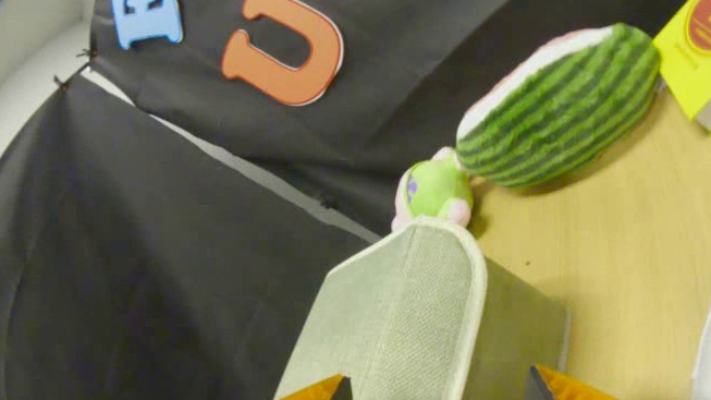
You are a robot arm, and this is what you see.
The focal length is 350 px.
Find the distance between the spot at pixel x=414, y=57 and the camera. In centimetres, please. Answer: Somewhere near 59.3 cm.
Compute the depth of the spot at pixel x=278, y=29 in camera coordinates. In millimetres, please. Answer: The spot at pixel x=278, y=29 sits about 646 mm away.
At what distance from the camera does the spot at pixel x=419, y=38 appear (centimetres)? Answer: Looks like 56.0 cm.
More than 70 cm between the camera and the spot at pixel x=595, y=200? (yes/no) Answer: No.
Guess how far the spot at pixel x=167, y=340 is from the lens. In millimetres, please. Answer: 859 mm.
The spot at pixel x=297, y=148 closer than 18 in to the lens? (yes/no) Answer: No.
